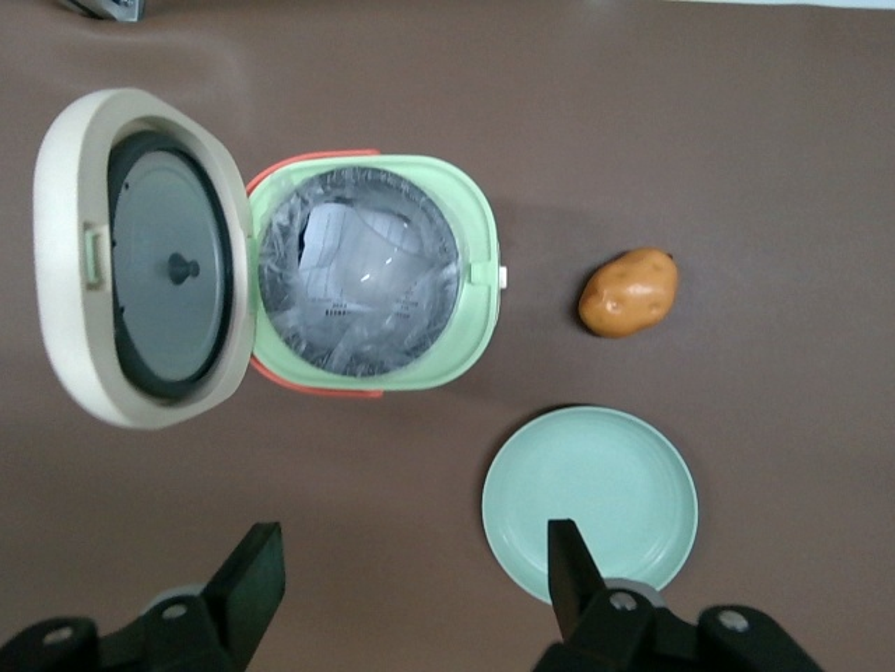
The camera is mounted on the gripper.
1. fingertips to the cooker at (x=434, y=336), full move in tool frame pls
0.4 cm left / 2.7 cm up / 20.6 cm forward
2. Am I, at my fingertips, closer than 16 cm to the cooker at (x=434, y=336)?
No
